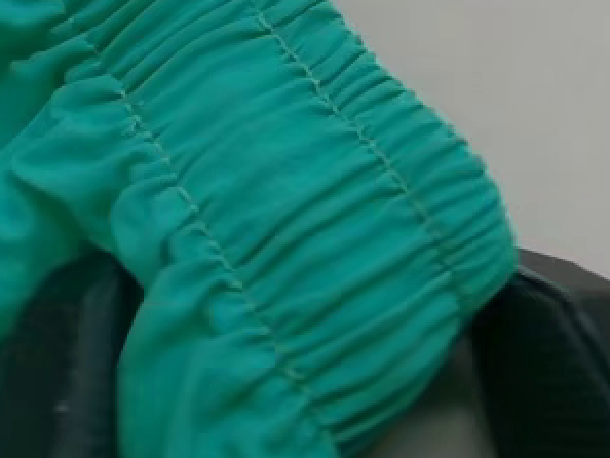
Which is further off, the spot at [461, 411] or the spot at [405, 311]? The spot at [461, 411]
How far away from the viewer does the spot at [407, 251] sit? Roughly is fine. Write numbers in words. Eight centimetres
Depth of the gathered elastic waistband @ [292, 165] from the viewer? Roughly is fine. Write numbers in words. Eight centimetres
